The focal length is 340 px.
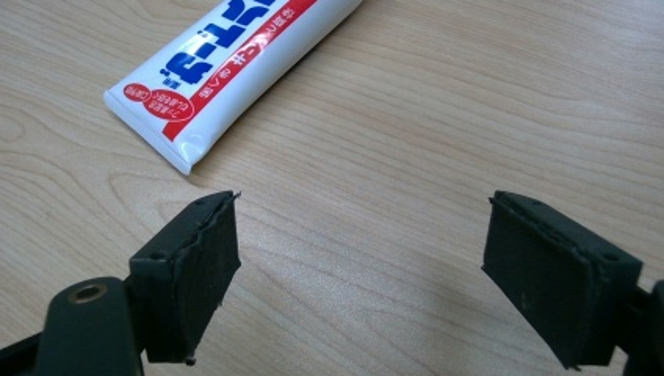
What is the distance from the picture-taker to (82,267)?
0.124 m

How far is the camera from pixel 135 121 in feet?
0.471

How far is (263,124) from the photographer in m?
0.154

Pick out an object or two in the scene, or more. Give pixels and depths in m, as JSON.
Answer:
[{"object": "glossy toothpaste tube", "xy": [227, 65], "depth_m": 0.141}]

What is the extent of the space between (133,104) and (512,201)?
0.479ft

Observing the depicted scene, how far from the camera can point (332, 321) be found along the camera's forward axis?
113 millimetres

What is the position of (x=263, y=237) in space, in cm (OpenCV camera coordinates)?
(-2.5, 1.8, 12.8)

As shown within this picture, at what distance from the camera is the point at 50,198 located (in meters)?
0.138

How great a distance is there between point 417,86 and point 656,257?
0.113 m

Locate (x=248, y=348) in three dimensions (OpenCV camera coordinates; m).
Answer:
(-0.027, 0.052, 0.110)

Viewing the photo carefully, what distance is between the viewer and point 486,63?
0.169 meters

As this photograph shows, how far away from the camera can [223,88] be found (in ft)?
0.456

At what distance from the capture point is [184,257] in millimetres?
63

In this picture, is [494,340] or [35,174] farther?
[35,174]

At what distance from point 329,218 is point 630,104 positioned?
0.486 ft

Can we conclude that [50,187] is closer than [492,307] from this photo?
No

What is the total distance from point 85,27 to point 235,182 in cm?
14.3

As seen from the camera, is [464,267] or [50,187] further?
[50,187]
